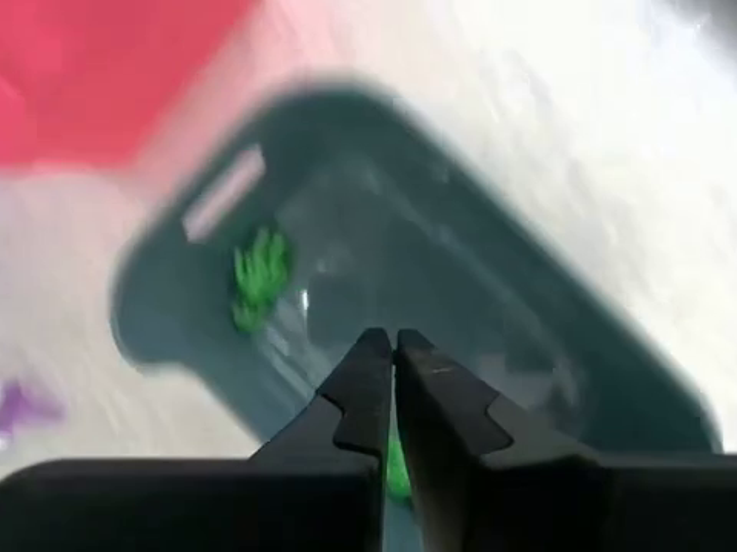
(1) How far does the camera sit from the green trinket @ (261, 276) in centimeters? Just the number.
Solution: 18
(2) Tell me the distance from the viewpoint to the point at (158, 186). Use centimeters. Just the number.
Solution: 20
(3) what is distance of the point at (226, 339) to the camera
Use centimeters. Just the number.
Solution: 18
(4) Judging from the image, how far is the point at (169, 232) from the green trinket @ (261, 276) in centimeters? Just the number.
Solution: 4
